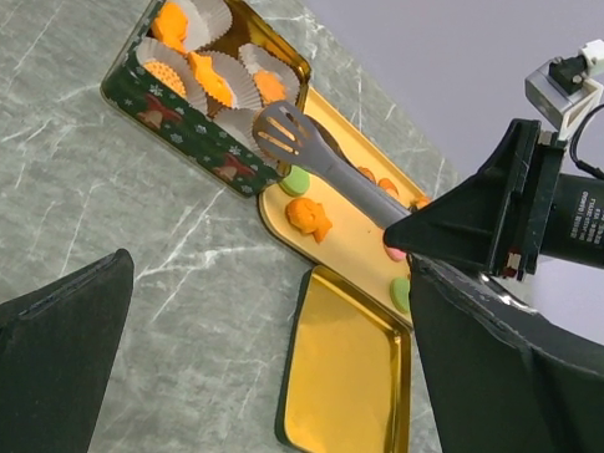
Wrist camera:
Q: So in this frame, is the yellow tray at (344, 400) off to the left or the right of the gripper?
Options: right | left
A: right
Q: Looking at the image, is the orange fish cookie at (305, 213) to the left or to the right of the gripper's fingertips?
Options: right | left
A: right
